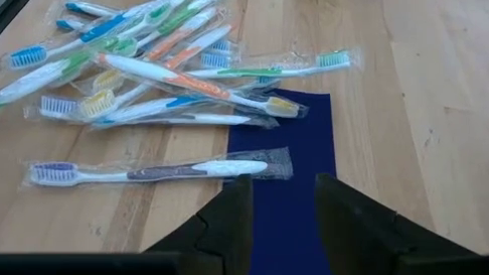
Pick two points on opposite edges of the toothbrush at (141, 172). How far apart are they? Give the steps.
True span: about 17.2 cm
Edge pixels: (29, 174), (261, 171)
Apparent span = sqrt((261 - 29)^2 + (174 - 171)^2) = 232 px
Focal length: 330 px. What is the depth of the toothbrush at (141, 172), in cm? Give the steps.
Distance = focal length * true span / apparent span = 330 * 17.2 / 232 = 24.5 cm
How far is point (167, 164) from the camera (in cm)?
26.4
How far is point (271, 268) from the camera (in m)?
0.231
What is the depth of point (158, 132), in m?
0.280
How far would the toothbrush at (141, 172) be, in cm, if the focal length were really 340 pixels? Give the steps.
Distance = focal length * true span / apparent span = 340 * 17.2 / 232 = 25.2 cm
